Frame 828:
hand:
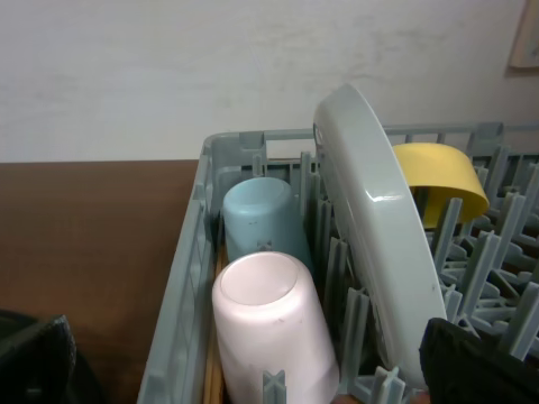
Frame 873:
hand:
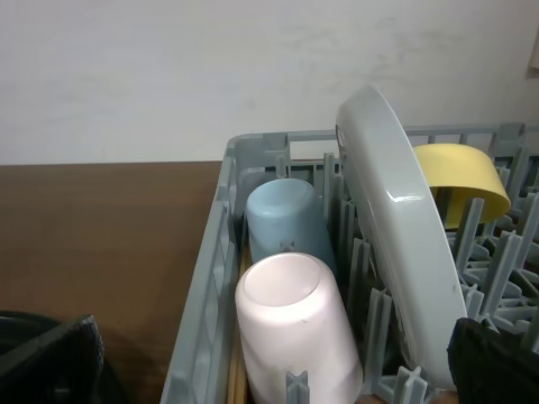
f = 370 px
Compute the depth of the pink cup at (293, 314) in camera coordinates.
From where the picture was taken, the pink cup at (293, 314) is about 19.6 cm away.
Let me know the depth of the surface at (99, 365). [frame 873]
The distance from the camera to the surface at (99, 365) comes out to 9.7 cm.
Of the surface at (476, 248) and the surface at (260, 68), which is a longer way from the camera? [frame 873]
Between the surface at (476, 248) and the surface at (260, 68), the more distant from the lens is the surface at (260, 68).
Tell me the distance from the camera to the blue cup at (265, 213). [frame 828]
By my estimate, the blue cup at (265, 213) is 27.6 cm from the camera.
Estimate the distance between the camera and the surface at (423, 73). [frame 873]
Measured from the camera, the surface at (423, 73) is 54.1 cm away.
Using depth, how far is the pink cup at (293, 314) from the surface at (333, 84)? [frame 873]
From the pink cup at (293, 314) to the surface at (333, 84) it is 44.4 cm.
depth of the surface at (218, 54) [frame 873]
From where the picture was taken, the surface at (218, 54) is about 54.9 cm away.
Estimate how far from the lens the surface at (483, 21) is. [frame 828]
Measured from the camera, the surface at (483, 21) is 52.3 cm away.
